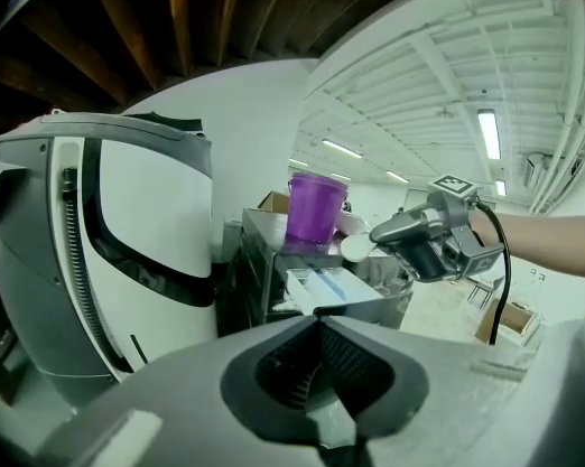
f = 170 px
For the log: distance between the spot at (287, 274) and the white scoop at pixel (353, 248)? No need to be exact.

6 inches

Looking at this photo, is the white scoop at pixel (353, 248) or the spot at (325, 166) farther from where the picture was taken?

the spot at (325, 166)

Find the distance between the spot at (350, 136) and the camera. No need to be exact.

127 inches

